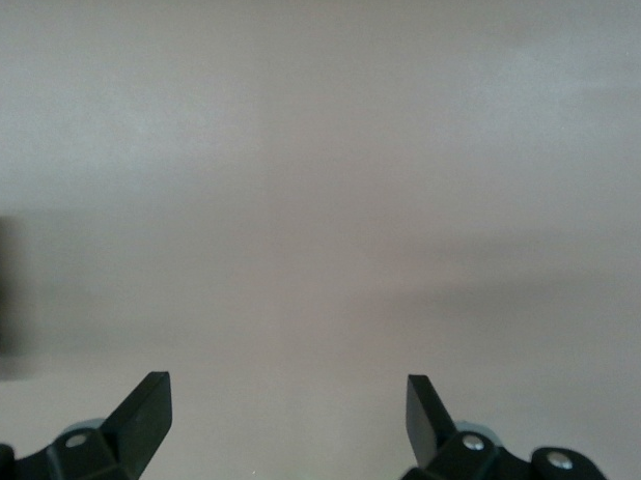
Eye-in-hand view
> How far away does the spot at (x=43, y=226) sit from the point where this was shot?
about 58.1 centimeters
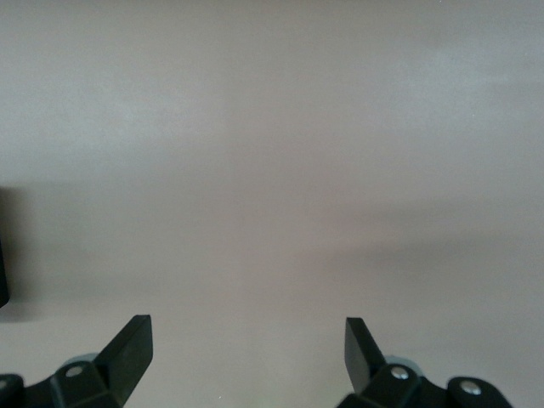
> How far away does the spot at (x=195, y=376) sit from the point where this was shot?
about 64.4 centimeters
